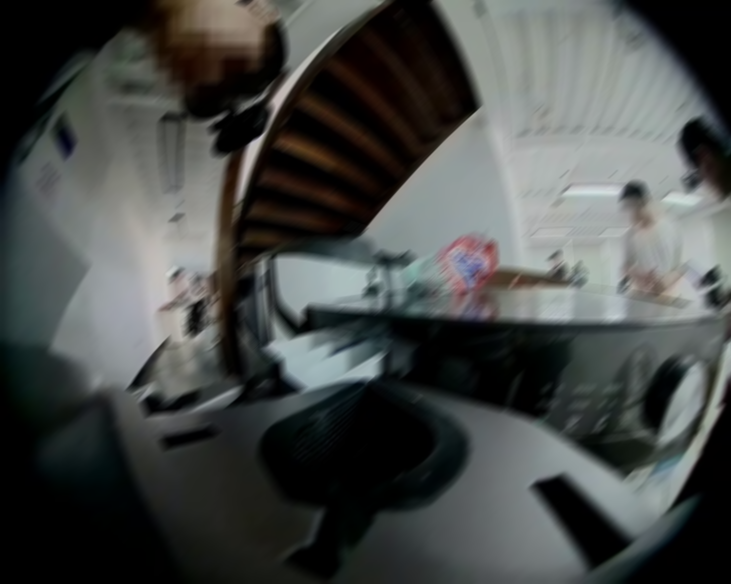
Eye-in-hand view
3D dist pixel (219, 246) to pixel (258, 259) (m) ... 1.0
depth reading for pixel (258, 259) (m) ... 0.7
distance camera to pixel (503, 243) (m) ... 1.3
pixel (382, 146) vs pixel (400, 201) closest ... pixel (382, 146)
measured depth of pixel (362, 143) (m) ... 1.1
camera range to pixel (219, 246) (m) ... 1.2
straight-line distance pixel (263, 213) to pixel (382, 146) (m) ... 1.2
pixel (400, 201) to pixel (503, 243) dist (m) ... 1.1
